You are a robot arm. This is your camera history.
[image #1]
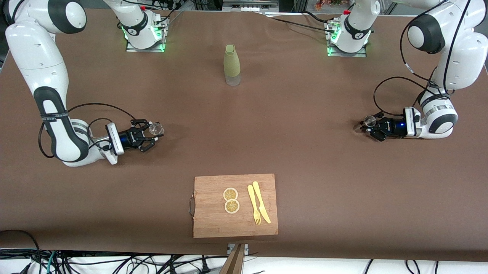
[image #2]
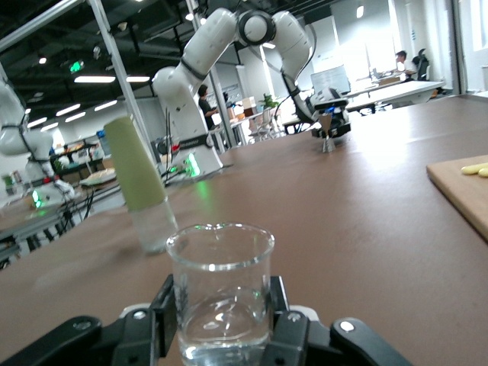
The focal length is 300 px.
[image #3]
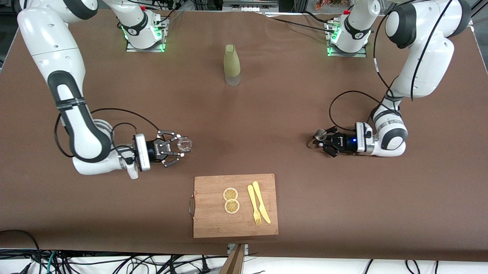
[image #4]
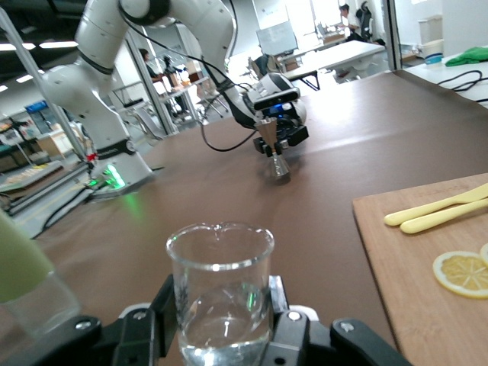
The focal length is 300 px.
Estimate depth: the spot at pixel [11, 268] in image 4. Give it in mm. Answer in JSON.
{"estimate_mm": 379}
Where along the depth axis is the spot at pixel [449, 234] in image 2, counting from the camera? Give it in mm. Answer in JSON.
{"estimate_mm": 328}
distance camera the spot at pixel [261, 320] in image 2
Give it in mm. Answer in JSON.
{"estimate_mm": 132}
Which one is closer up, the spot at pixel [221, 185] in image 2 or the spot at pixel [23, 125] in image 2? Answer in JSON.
{"estimate": "spot at pixel [221, 185] in image 2"}
